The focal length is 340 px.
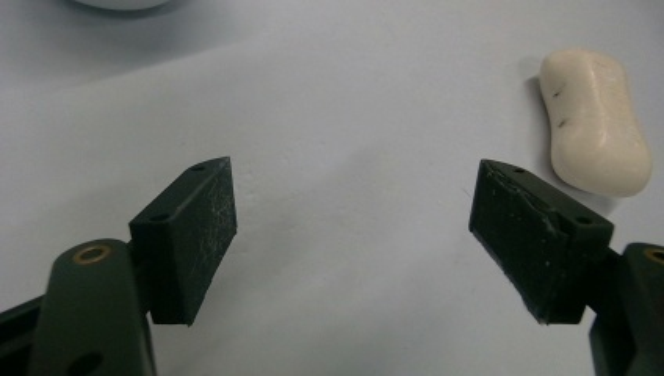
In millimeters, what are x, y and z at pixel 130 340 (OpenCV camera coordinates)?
(-30, 22, 50)

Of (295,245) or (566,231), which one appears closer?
(566,231)

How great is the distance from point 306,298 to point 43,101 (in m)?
0.130

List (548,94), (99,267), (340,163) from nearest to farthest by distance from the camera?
(99,267)
(340,163)
(548,94)

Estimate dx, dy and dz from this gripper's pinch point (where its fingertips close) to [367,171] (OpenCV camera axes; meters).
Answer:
(0.012, -0.003, 0.052)

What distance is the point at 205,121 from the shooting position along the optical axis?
0.148m

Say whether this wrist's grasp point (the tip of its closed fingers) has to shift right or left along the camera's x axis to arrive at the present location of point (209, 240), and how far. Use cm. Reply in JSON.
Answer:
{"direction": "left", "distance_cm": 3.6}

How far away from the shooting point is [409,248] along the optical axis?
150 mm

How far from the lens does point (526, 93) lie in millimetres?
215

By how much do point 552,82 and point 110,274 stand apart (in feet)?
0.763

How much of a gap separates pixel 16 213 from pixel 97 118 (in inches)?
1.75

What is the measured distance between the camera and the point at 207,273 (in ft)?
0.279

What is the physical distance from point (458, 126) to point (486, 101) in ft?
0.104

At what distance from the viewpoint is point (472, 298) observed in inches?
5.82

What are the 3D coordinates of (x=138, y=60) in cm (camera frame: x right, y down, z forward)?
(-8.7, -5.8, 15.2)

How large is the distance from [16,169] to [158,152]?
0.047 metres

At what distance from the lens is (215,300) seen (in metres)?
0.122

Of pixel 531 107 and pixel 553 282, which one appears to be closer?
pixel 553 282

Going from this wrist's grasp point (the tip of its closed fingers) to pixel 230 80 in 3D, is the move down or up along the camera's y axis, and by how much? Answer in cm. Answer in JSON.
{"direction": "up", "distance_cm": 4.6}

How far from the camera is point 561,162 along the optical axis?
177 millimetres

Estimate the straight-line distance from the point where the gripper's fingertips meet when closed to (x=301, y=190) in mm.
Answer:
44

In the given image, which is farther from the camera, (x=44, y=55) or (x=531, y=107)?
(x=531, y=107)

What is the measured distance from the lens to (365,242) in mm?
146

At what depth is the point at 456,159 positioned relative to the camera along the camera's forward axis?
177mm

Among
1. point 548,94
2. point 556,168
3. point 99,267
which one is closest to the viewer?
point 99,267

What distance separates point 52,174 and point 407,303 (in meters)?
0.145

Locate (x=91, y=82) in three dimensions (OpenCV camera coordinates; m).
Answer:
(-0.101, -0.045, 0.142)
